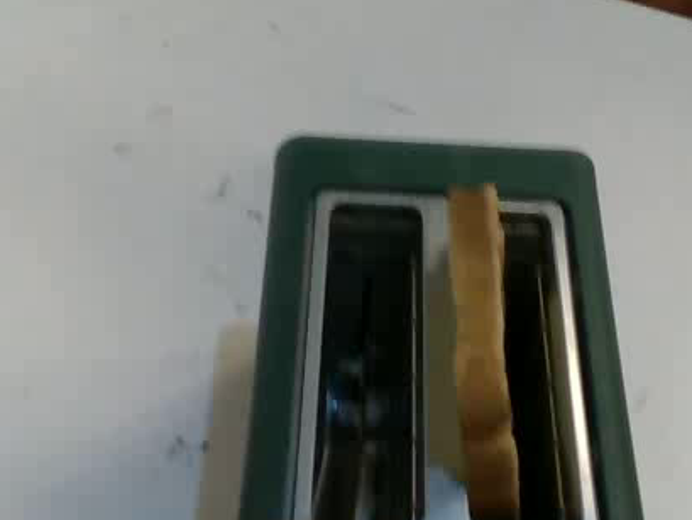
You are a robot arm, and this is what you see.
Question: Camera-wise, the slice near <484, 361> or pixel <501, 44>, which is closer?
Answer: slice near <484, 361>

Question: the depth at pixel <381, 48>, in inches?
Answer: 25.9

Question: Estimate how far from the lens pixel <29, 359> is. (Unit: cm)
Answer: 51.2

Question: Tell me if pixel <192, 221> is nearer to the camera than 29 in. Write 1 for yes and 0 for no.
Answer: 1

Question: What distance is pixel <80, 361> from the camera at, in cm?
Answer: 51.2

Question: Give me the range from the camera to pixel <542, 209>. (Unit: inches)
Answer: 14.6

